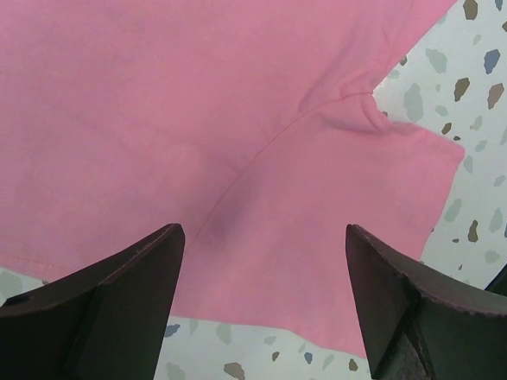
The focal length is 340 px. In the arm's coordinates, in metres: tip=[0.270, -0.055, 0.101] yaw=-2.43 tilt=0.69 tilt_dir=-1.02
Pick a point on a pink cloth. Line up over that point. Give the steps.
Pink cloth: pixel (193, 95)
Spot straight below the gripper: (250, 188)
Gap right in the image ≈ -0.038 m
Gap up in the image ≈ 0.063 m
Image right, in the arm's axes = (cos(yaw), sin(yaw)) = (cos(-2.43), sin(-2.43)) = (-0.757, -0.653)
Image up, in the arm's axes = (-sin(yaw), cos(yaw)) = (0.653, -0.757)
Move = gap right × image right + gap up × image up = -0.038 × (-0.757, -0.653) + 0.063 × (0.653, -0.757) = (0.070, -0.023) m
Goal = tip + move = (0.270, -0.055) + (0.070, -0.023) = (0.340, -0.078) m
Length of the move = √(0.070² + (-0.023)²) = 0.074 m
Lined up before moving (within 0.02 m)? 0.074 ≥ 0.02, so no
